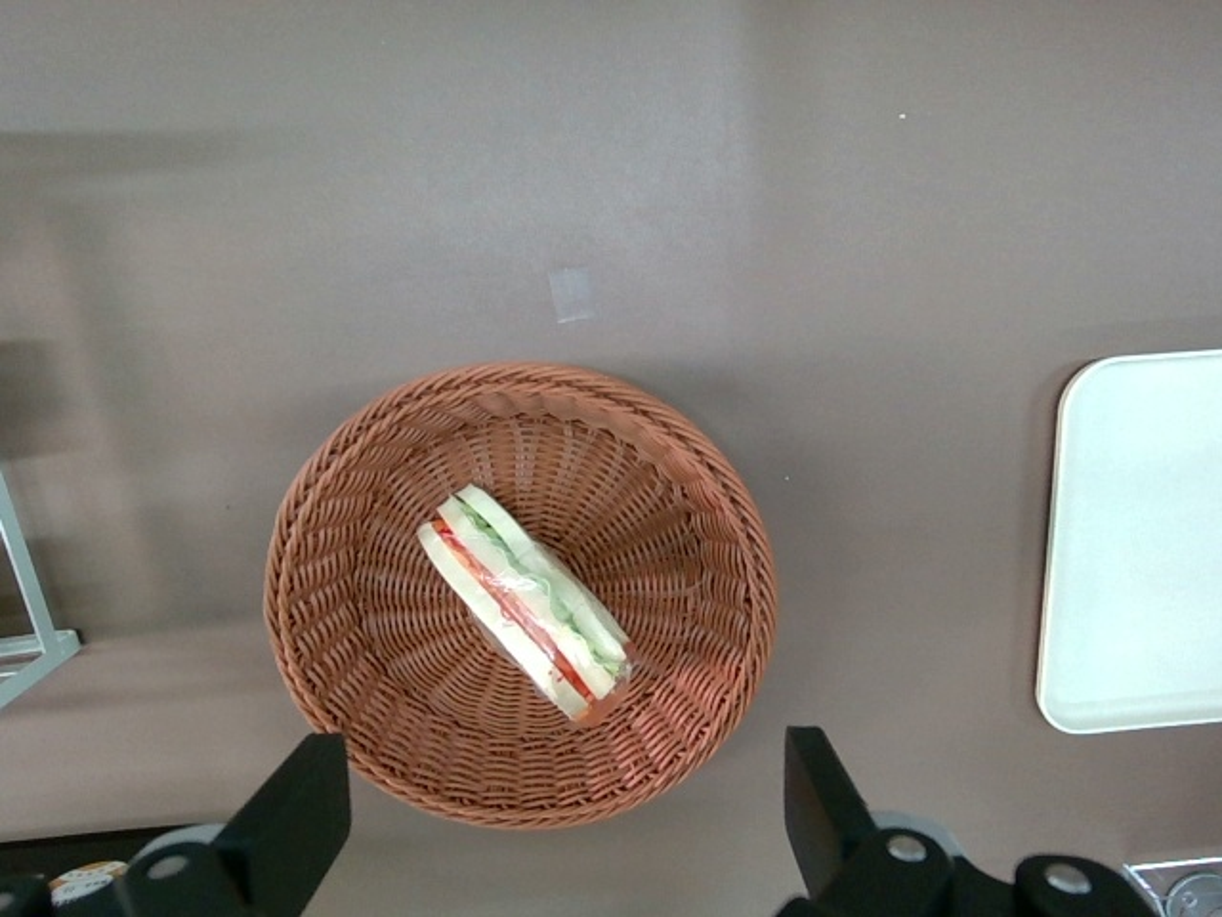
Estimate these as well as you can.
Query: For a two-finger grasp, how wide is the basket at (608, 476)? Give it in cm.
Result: Maybe 29.4 centimeters.
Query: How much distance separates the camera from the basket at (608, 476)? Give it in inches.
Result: Its depth is about 18.0 inches.
